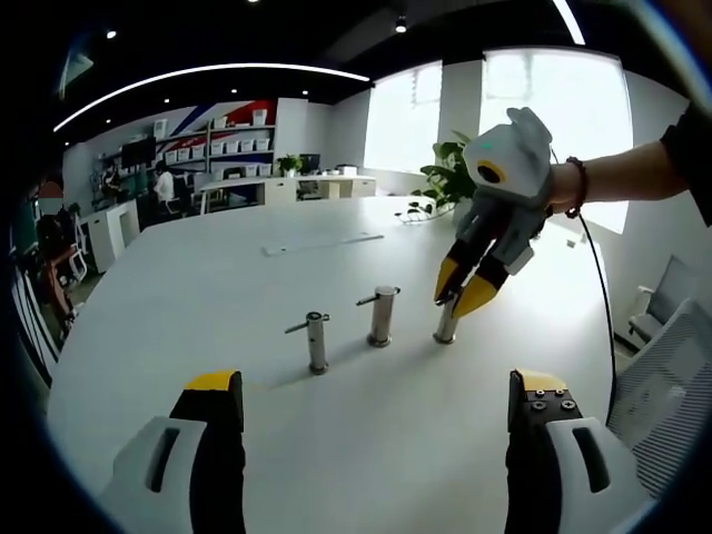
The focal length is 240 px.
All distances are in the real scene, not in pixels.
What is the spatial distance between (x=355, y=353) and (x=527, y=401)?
0.183 m

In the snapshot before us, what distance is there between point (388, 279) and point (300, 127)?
18.759 ft

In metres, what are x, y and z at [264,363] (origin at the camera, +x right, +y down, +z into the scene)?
(-0.104, 0.091, 0.201)

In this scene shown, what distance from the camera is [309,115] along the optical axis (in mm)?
4644

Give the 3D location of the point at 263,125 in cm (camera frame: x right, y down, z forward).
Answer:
(-235.2, -318.8, 404.8)

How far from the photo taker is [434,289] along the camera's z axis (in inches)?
14.33

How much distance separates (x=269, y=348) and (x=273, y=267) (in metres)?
0.203

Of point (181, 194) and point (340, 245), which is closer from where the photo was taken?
point (340, 245)

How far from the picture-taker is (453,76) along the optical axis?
2.125 meters

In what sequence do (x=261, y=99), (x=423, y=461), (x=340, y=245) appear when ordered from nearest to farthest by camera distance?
(x=423, y=461), (x=340, y=245), (x=261, y=99)

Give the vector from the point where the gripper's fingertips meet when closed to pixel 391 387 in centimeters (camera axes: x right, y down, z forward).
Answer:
(1.5, 4.6, 7.6)

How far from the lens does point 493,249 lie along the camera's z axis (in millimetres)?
196

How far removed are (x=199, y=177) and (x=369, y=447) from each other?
5.280 m

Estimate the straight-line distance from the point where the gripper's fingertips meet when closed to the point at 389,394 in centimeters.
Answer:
8.6

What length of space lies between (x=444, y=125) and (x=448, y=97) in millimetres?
419

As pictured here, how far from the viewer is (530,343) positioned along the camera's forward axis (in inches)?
9.71

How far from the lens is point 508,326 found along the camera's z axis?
0.918 ft

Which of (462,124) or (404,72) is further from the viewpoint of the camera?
(404,72)

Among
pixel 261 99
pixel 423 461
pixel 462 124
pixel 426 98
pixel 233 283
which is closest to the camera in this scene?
pixel 423 461

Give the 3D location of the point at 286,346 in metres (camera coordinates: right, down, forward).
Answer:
(-0.088, 0.079, 0.226)

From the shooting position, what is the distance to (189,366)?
0.562 ft

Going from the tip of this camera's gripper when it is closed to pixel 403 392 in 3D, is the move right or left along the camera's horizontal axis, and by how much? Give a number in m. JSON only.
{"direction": "right", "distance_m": 0.026}

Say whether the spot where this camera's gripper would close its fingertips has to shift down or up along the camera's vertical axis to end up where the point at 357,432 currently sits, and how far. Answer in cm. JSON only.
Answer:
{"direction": "down", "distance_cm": 6.4}

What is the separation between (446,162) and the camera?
2.674 feet

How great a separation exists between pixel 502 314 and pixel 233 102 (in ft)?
19.983

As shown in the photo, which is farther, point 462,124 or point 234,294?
point 462,124

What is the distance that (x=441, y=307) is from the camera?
0.318 m
